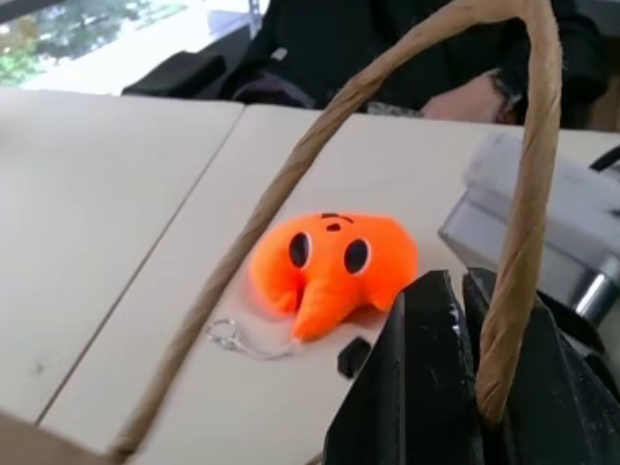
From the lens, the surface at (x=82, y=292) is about 41.5 centimetres away.
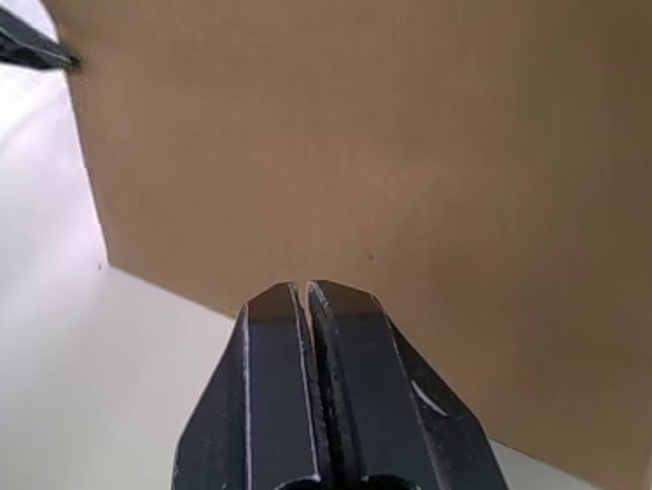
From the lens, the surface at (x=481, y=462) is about 6.7 centimetres away.
